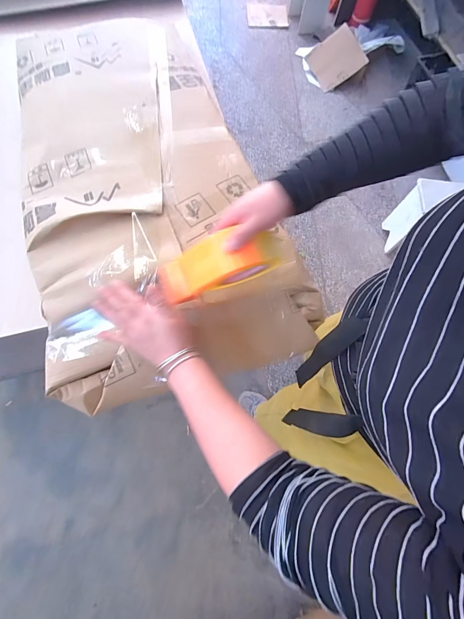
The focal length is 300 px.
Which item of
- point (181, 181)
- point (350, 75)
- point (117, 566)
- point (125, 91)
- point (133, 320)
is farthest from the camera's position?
point (350, 75)

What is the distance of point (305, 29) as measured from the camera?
189.7 cm

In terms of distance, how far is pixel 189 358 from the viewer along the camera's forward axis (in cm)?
41.1

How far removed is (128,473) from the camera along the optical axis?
1148mm

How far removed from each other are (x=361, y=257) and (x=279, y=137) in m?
0.856

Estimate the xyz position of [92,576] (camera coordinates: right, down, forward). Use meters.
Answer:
(-0.473, 0.895, 1.058)

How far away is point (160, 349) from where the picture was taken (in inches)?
16.40

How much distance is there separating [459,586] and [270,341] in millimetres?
388

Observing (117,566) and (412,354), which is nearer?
(412,354)

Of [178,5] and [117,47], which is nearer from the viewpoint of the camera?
[117,47]

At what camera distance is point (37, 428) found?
116.5 cm

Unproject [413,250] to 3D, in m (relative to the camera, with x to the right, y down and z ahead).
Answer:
(0.151, -0.051, 0.254)

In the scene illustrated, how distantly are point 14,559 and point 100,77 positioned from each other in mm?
1465

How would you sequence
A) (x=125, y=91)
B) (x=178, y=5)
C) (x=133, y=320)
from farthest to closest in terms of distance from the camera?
(x=178, y=5) > (x=125, y=91) > (x=133, y=320)

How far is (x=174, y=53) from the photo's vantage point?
2.325 feet

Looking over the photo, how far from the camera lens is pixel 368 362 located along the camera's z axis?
0.838 feet

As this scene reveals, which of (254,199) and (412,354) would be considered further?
(254,199)

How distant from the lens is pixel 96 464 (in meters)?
1.151

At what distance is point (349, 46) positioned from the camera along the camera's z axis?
1.700 m

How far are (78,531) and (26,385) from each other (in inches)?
21.94

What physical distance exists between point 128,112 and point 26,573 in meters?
1.423

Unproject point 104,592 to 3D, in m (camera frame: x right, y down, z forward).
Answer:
(-0.424, 0.933, 1.046)

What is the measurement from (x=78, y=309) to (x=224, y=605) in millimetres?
1056
